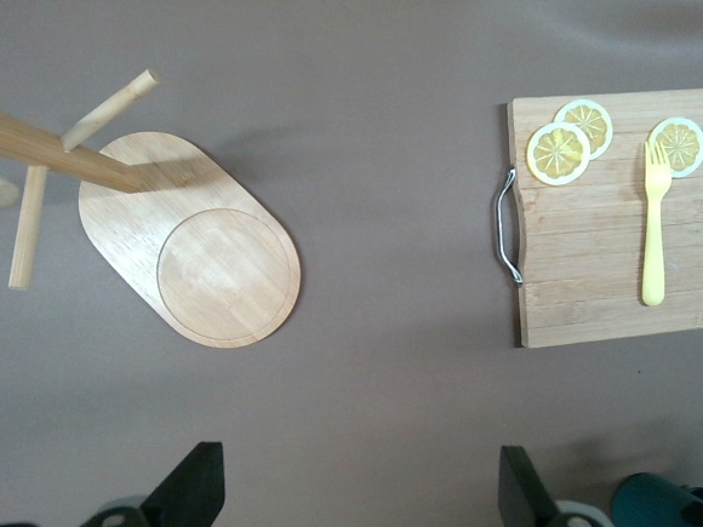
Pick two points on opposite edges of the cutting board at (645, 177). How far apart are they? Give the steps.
True size ≈ 23.6 cm
Edges: (641, 93), (654, 333)
Apparent size = sqrt((654 - 641)^2 + (333 - 93)^2) = 240 px
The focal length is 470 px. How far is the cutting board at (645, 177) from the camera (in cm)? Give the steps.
Distance = focal length * true size / apparent size = 470 * 23.6 / 240 = 46.2 cm
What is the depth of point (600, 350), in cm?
48.4
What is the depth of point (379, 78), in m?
0.437
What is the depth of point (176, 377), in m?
0.441
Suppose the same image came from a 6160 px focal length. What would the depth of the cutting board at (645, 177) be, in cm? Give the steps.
Distance = focal length * true size / apparent size = 6160 * 23.6 / 240 = 605.7 cm
